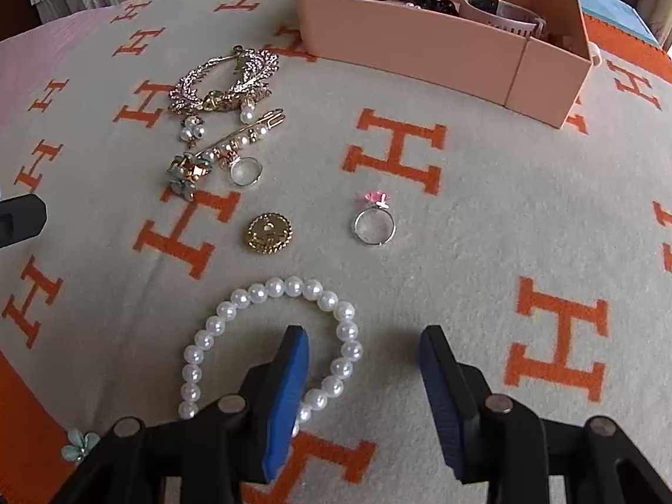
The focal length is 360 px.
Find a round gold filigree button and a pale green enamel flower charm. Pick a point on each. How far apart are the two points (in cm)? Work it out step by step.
Round gold filigree button: at (269, 233), depth ≈ 14.6 cm
Pale green enamel flower charm: at (188, 174), depth ≈ 15.6 cm
Difference in the image plane ≈ 5.3 cm
Depth difference = 15.6 − 14.6 = 1.0 cm
Straight-line distance = √(difference in the image plane² + depth difference²) = √(5.3² + 1.0²) = 5.4 cm
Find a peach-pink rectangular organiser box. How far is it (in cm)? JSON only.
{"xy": [421, 36], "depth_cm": 16.9}
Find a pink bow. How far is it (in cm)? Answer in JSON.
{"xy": [374, 222], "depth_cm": 15.1}
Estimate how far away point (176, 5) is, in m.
0.279
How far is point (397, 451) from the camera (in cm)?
10.9
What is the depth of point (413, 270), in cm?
14.1
